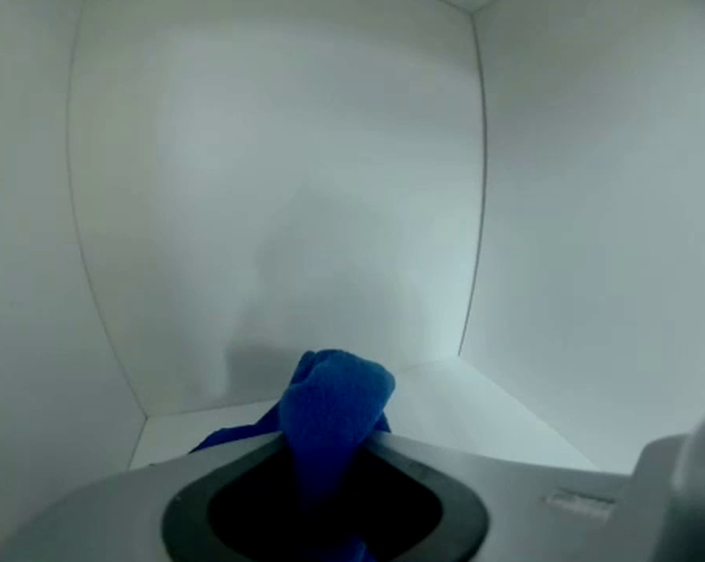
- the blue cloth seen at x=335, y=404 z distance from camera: 3.4 in.
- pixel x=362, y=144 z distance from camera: 5.5 in.
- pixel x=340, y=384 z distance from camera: 3.6 in.
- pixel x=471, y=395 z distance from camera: 7.2 in.
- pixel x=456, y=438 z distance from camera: 5.7 in.
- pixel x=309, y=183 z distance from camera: 5.2 in.
